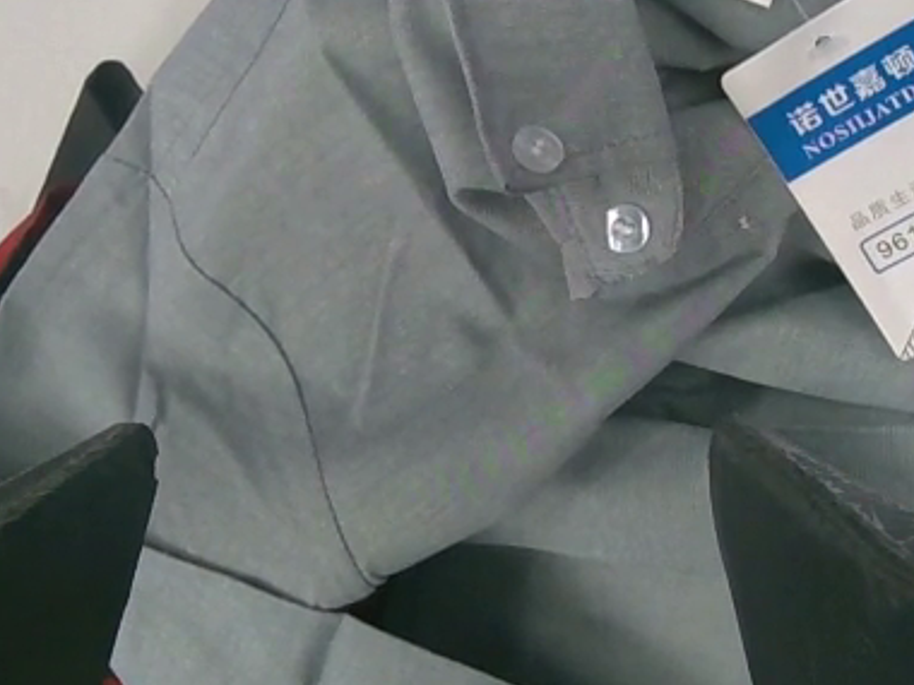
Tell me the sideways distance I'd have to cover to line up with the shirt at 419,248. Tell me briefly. Just about 0.8 cm to the left.
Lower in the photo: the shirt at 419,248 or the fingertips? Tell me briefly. The fingertips are lower in the photo.
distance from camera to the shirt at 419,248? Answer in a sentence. I'd estimate 25.9 cm.
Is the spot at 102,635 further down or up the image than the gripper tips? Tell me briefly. The spot at 102,635 is further down in the image.
